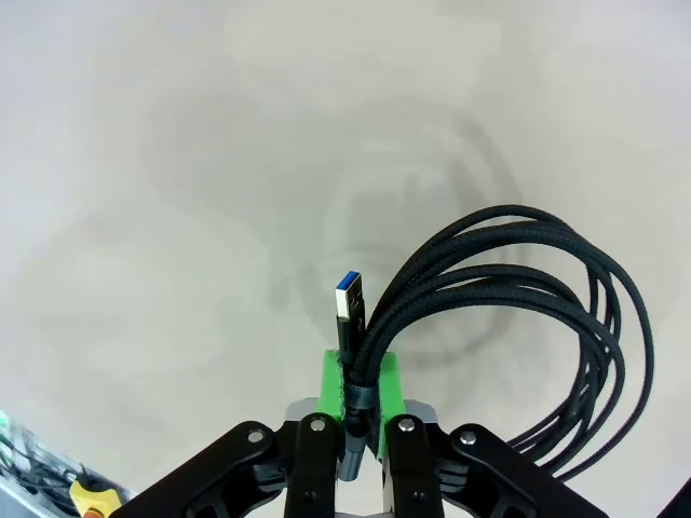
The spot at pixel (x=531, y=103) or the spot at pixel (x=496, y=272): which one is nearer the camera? The spot at pixel (x=496, y=272).
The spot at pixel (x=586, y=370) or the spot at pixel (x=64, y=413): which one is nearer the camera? The spot at pixel (x=586, y=370).
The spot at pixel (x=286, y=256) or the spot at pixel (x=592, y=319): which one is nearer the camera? The spot at pixel (x=592, y=319).
